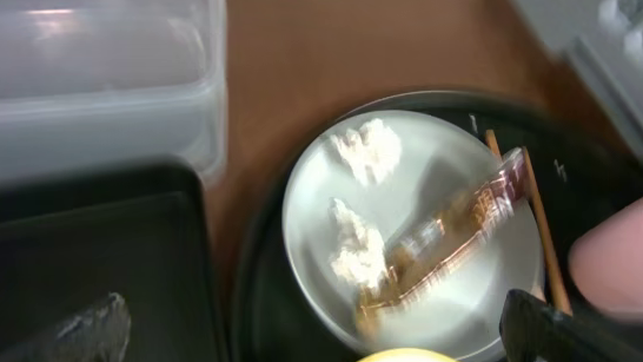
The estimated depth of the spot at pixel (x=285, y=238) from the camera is 26.3 centimetres.
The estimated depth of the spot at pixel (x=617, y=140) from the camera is 36.4 centimetres.
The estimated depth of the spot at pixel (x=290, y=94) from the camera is 34.6 centimetres.
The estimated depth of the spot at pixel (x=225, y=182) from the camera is 29.8 centimetres.
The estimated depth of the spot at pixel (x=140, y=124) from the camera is 22.2 centimetres.
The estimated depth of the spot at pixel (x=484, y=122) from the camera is 34.6 centimetres.
